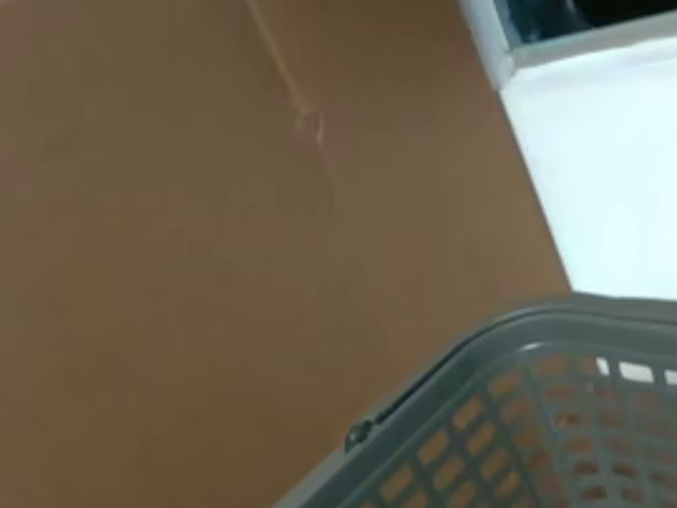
Operator: What depth does the camera see the spot at (660, 469) at?
Robot: 52.4 centimeters
Operator: Looking at this photo, is the spot at (290, 94) or the spot at (469, 174) farther from where the picture was taken?
Robot: The spot at (469, 174)
Operator: Need the closer of the spot at (617, 6) and the spot at (260, 320) to the camera.
Robot: The spot at (260, 320)
Operator: What's the camera depth reading for the spot at (378, 197)?
Robot: 68.6 centimeters
Operator: Let me check the distance from the spot at (290, 94) to the spot at (356, 353).
Robot: 20.9 centimeters
Operator: Is the camera more than 40 centimeters away from the spot at (356, 353)? Reply YES or NO.
Robot: YES
